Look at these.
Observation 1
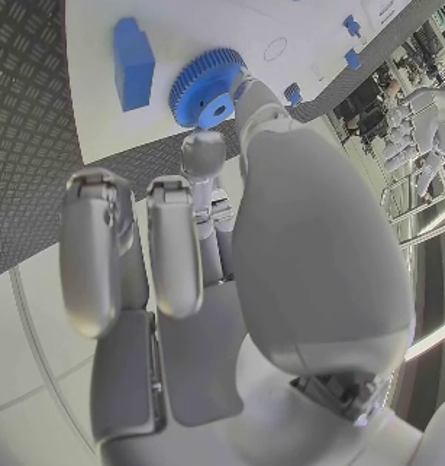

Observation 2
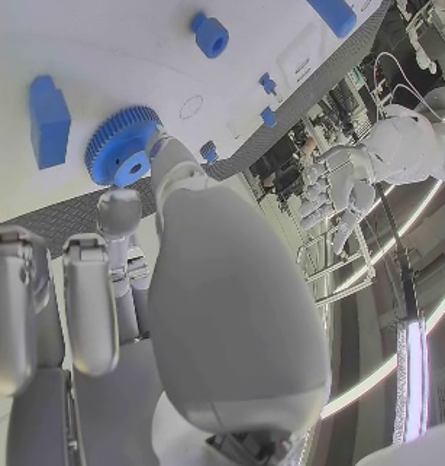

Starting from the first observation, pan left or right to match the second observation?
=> right
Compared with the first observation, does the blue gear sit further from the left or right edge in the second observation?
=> right
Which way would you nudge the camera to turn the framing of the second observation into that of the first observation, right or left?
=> left
